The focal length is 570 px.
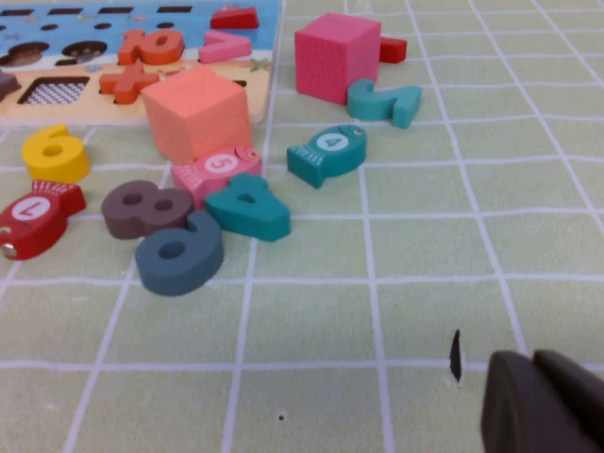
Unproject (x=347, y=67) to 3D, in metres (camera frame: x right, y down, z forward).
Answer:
(0.030, -0.093, 0.320)

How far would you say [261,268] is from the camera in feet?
0.773

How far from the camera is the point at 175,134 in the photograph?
0.892 feet

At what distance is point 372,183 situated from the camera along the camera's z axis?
278 mm

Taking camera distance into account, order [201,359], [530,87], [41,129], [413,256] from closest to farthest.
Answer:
[201,359]
[413,256]
[41,129]
[530,87]

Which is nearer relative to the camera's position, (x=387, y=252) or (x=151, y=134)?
(x=387, y=252)

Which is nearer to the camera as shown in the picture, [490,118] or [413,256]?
[413,256]

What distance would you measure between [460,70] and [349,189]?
14.6 centimetres

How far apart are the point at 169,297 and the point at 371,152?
0.441 feet

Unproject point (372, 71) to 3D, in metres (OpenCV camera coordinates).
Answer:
(0.047, -0.097, 0.343)

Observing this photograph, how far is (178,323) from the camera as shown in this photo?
21.5 cm

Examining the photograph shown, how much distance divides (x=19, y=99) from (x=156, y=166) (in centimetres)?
11.4

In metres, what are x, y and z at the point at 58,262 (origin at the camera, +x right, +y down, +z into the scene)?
(-0.099, 0.013, 0.242)

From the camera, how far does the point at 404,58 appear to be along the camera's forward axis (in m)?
0.377

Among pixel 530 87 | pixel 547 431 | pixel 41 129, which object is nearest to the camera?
pixel 547 431

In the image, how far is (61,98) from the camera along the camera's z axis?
34.3 cm

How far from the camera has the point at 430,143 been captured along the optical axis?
30.3 centimetres

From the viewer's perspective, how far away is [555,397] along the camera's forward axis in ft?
0.304

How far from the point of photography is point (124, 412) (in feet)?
0.614

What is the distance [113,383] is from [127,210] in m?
0.081

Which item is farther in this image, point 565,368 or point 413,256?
point 413,256

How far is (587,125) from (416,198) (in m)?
0.118

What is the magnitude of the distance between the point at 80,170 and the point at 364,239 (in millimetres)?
145
